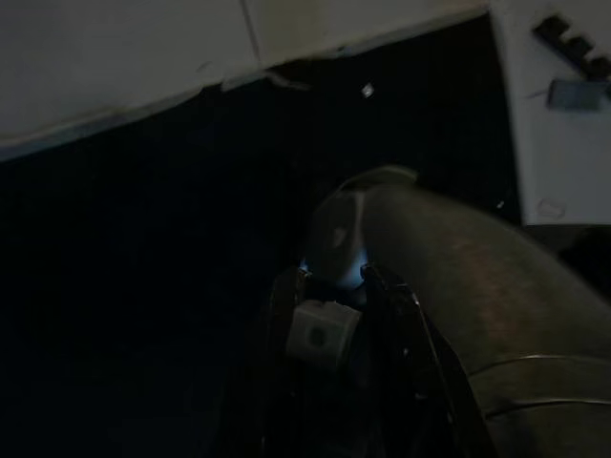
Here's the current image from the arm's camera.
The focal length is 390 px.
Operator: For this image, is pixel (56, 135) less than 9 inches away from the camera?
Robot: no
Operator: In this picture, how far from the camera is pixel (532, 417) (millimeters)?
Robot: 85
